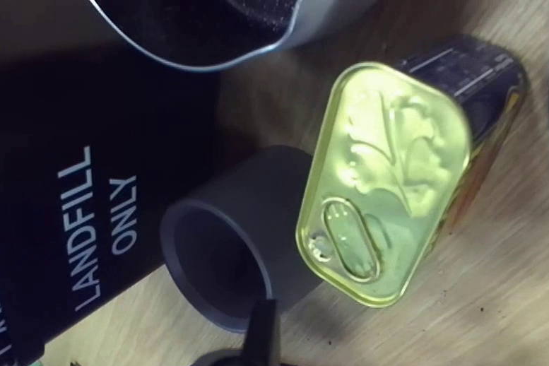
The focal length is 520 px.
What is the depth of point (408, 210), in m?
0.183
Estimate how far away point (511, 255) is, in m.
0.258
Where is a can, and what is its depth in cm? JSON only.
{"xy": [420, 115], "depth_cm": 16.5}
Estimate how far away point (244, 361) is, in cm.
11.9
